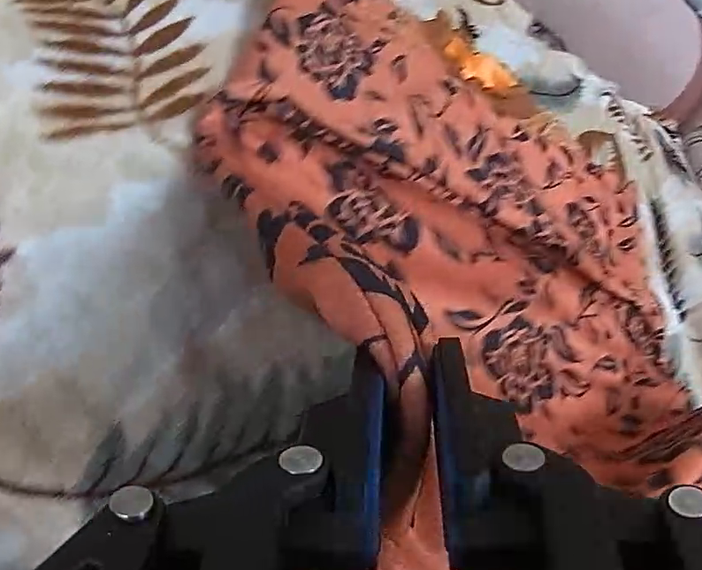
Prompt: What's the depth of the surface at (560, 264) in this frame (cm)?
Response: 43.1 centimetres

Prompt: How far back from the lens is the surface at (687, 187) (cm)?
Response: 79.6 centimetres

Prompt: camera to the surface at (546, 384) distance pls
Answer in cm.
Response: 35.4 centimetres

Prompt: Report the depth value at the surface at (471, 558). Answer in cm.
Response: 7.0 centimetres

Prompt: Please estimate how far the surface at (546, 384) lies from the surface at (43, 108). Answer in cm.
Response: 34.9 centimetres

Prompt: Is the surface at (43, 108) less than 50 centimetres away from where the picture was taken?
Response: yep

